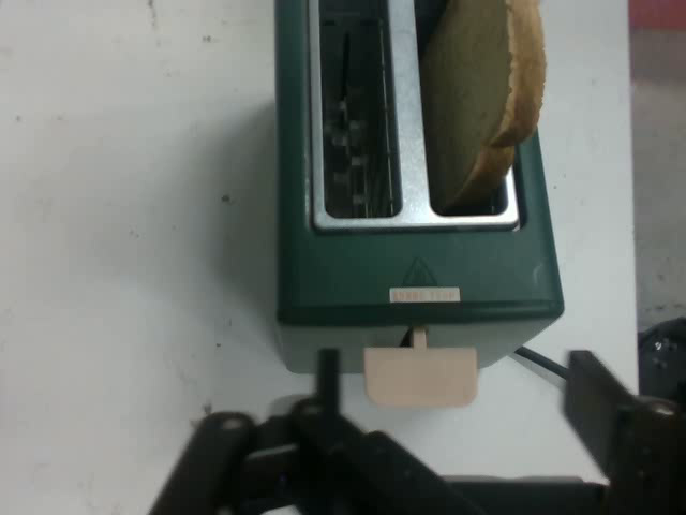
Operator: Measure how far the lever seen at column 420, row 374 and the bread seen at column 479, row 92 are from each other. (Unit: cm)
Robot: 12.4 centimetres.
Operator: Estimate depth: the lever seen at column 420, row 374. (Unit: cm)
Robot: 27.9 centimetres.
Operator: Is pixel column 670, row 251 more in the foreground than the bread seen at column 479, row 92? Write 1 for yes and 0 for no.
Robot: 0
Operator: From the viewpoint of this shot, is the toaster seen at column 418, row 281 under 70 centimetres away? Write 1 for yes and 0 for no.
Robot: 1
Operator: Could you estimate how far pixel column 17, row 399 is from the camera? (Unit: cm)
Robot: 40.3 centimetres.
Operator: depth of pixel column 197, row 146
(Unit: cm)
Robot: 46.4 centimetres.
